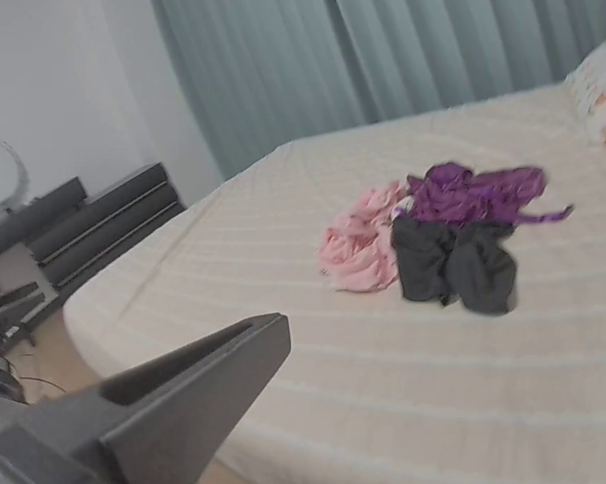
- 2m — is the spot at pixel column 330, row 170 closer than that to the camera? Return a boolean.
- True
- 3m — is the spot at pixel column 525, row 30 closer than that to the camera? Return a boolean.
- True
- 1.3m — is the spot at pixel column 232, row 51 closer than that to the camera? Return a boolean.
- False
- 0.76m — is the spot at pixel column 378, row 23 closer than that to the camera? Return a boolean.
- False
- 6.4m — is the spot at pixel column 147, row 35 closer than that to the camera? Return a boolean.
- True
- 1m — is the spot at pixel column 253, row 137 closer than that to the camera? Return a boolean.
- False
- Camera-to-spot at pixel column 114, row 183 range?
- 3.09m
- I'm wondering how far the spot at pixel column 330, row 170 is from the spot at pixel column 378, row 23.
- 0.97m
